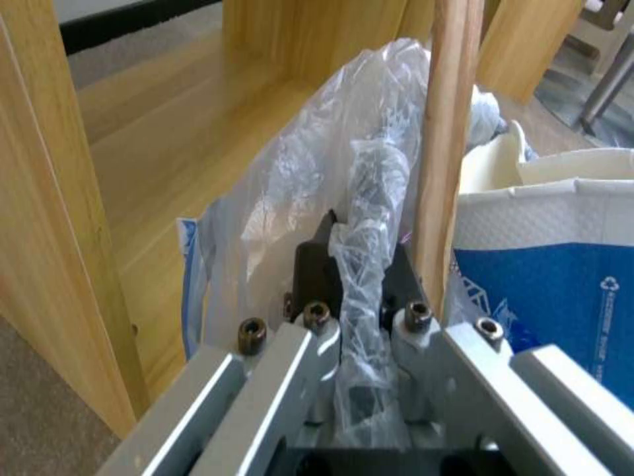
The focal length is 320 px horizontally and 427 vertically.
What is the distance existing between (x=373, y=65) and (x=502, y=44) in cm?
121.6

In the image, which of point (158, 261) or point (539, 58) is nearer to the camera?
point (158, 261)

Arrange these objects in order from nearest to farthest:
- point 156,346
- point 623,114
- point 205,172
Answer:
1. point 156,346
2. point 205,172
3. point 623,114

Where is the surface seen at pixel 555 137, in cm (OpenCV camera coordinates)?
(83.0, -26.1, 109.6)

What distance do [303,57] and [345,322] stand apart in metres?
0.639

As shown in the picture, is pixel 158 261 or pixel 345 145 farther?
pixel 158 261

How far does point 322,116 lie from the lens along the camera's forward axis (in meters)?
0.150

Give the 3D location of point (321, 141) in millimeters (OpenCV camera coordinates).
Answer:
(3, -33, 146)

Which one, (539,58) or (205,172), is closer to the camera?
(205,172)

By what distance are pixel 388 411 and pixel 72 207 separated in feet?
0.524

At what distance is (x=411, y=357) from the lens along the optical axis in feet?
0.306

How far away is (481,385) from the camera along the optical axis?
0.227ft

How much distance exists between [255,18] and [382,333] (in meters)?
0.697

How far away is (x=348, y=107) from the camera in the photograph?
145mm

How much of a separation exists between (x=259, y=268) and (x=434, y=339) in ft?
0.270

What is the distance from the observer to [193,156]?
570 mm

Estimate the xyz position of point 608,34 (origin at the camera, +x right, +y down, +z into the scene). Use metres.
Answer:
(1.409, -0.734, 1.527)

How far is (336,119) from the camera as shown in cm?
14.6

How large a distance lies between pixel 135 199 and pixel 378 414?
49.4 centimetres

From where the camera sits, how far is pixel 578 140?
44.24 inches

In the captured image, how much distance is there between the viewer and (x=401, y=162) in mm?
128

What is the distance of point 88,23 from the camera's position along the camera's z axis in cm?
71.1

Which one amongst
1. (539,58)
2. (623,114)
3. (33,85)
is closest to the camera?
(33,85)
